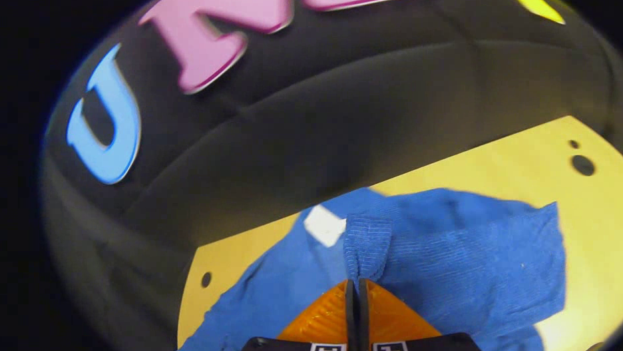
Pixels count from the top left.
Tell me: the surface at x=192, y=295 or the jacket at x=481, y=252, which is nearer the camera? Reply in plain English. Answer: In this photo, of the surface at x=192, y=295 and the jacket at x=481, y=252, the one closer to the camera is the jacket at x=481, y=252.
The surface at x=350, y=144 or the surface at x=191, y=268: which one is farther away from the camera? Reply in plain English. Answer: Looking at the surface at x=350, y=144 and the surface at x=191, y=268, the one further back is the surface at x=191, y=268.
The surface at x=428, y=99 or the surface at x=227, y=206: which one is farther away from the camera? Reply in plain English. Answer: Out of the surface at x=428, y=99 and the surface at x=227, y=206, the one further from the camera is the surface at x=227, y=206.
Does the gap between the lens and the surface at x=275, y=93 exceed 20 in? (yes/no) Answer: No.
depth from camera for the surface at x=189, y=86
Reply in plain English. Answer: In camera coordinates, the surface at x=189, y=86 has a depth of 9.7 in.
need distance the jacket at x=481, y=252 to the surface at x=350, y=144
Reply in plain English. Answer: The distance of the jacket at x=481, y=252 from the surface at x=350, y=144 is about 9.9 in.
